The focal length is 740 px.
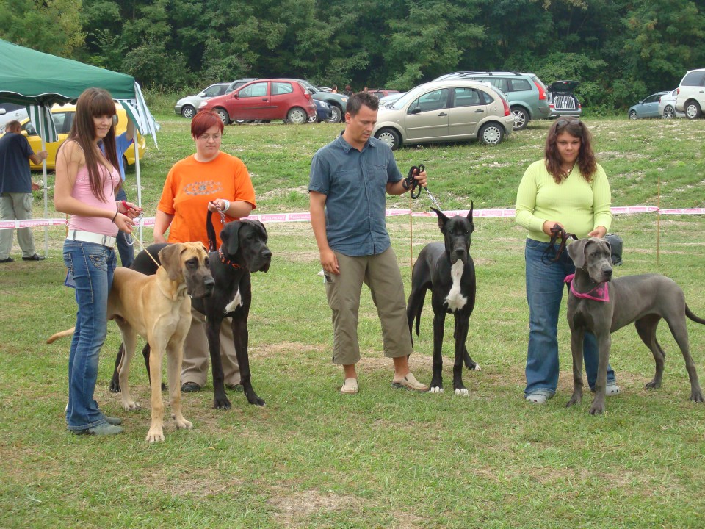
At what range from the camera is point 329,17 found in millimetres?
42688

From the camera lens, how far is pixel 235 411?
16.6ft

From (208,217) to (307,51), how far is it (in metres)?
38.2

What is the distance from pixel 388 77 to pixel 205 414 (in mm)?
39835

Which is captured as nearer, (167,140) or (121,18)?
(167,140)

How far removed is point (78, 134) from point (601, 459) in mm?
3515

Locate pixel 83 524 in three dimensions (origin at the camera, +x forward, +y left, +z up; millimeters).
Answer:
(3414, 1243, -1199)

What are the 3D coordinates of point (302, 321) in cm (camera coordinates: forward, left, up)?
(784, 53, -60)

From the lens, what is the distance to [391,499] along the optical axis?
3701 millimetres

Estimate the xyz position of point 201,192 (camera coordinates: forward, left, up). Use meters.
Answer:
(5.19, 1.06, 0.50)

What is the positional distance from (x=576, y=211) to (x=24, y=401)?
4.05m

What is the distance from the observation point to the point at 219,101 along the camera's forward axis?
1013 inches

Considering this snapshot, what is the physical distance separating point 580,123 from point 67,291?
6647mm

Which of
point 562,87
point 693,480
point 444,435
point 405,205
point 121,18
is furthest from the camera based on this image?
point 121,18

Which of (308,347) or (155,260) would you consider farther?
(308,347)

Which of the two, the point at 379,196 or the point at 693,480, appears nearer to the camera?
the point at 693,480

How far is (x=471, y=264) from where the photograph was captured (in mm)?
5430

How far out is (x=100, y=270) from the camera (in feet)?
14.2

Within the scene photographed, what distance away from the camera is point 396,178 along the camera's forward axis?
5.64m

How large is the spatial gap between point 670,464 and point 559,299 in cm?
155

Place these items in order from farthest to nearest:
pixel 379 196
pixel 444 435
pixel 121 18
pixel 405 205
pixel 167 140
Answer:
pixel 121 18 > pixel 167 140 > pixel 405 205 > pixel 379 196 > pixel 444 435

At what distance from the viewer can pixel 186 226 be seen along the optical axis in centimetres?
523

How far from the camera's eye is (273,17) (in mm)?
40938
